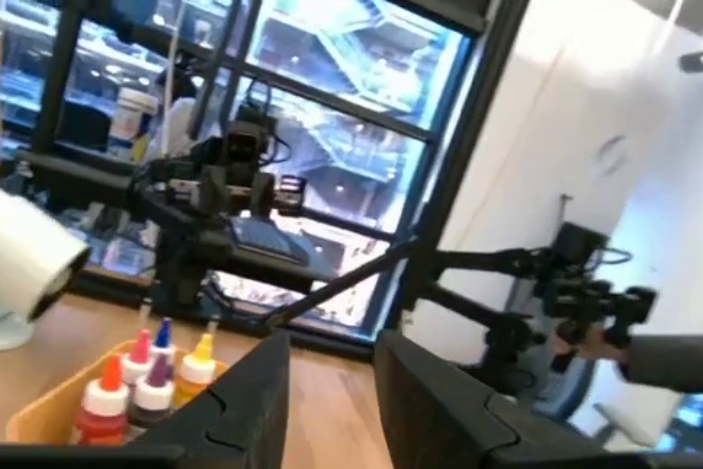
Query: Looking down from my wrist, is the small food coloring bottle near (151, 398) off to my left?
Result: Yes
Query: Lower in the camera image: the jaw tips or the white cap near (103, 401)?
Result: In the camera image, the white cap near (103, 401) appears lower than the jaw tips.
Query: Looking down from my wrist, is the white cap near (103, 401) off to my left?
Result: Yes
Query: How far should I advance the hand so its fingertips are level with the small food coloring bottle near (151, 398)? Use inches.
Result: 7.4 inches from the fingertips.
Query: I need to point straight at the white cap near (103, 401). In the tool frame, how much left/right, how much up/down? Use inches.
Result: The gripper should go 5.4 inches left and 5.5 inches down.
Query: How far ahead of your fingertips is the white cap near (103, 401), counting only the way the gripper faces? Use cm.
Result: About 16.9 centimeters, forward only.
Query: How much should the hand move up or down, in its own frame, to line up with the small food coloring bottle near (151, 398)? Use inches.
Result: Move the gripper 5.9 inches down.
